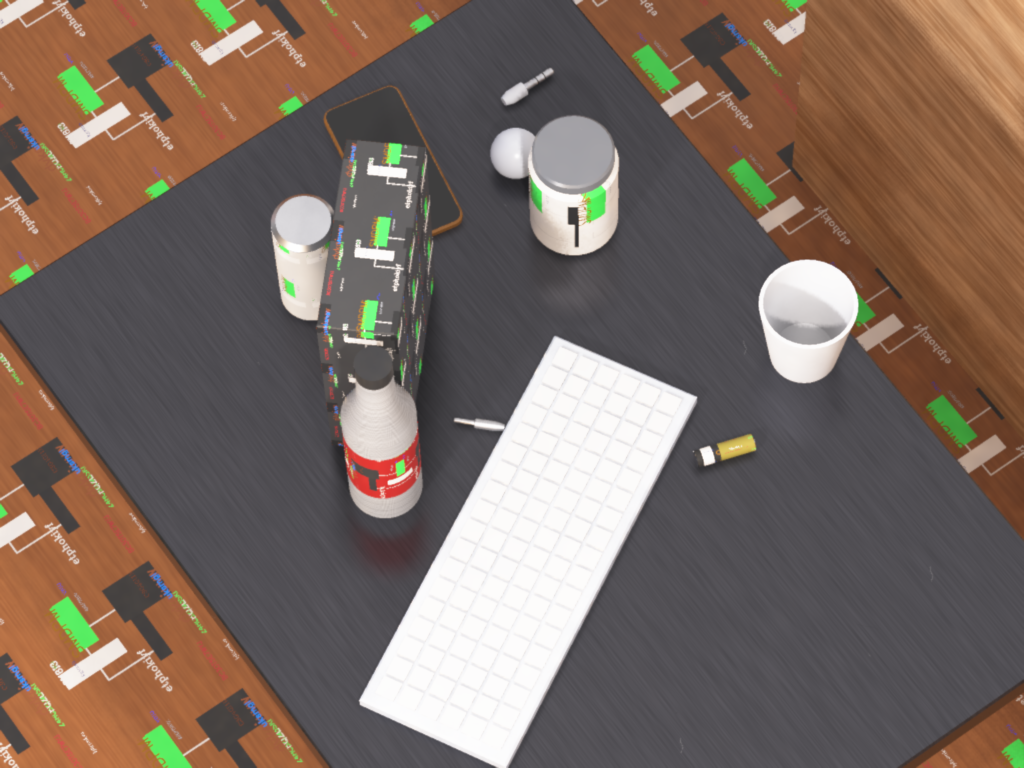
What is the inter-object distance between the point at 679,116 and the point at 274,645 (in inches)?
48.27

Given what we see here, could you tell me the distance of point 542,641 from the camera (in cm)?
346.7

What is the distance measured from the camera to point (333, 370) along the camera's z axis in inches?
135.02

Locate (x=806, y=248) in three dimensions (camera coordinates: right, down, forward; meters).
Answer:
(0.305, -0.140, 4.480)

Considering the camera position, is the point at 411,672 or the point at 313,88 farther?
the point at 313,88

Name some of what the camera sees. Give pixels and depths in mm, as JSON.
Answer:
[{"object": "battery", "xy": [724, 450], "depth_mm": 3539}, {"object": "plug", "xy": [524, 88], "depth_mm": 3688}]

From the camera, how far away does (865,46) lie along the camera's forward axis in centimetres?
414.6

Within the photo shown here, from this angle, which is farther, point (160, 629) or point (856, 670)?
point (160, 629)

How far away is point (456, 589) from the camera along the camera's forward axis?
3.49 m

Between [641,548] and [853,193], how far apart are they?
0.98m

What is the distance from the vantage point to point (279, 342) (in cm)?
360.3

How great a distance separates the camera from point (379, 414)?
3.38 m

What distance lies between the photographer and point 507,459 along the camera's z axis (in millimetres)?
3535

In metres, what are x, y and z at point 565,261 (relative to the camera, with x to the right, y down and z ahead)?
(0.045, -0.103, 3.630)

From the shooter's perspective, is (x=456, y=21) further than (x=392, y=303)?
Yes

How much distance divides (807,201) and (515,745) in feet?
3.97

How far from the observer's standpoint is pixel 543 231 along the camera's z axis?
11.841 feet

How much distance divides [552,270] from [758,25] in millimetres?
1034
